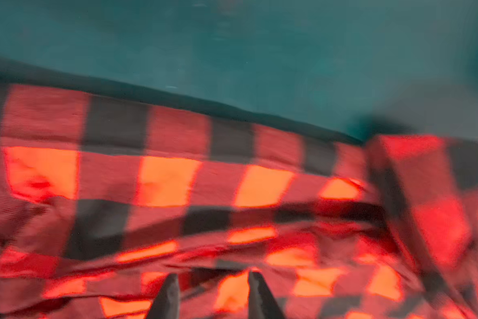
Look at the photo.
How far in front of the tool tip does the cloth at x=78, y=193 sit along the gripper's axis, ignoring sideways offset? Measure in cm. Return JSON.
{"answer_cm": 9.1}
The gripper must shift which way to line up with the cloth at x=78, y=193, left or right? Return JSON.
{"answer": "left"}
